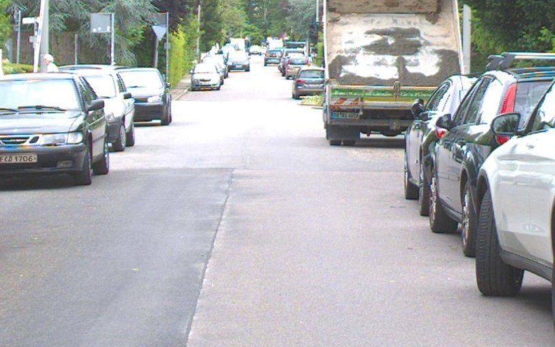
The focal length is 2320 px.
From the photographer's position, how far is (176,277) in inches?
651

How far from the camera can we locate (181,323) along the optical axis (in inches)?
536

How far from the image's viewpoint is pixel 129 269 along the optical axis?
1717 cm

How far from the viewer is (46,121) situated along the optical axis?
93.0 ft

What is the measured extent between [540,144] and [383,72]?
90.1 ft

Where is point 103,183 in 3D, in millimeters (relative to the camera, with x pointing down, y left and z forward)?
(119, 2196, 29241)

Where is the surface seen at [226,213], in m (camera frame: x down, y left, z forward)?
(0.40, 0.51, 23.44)

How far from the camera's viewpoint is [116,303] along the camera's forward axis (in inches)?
589

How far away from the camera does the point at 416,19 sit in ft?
142

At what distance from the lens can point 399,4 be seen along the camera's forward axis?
43.5 metres

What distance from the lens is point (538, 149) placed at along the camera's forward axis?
14.2 metres

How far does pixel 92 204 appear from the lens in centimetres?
2530

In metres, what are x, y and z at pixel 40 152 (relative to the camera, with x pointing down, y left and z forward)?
(-0.25, 2.87, 28.15)
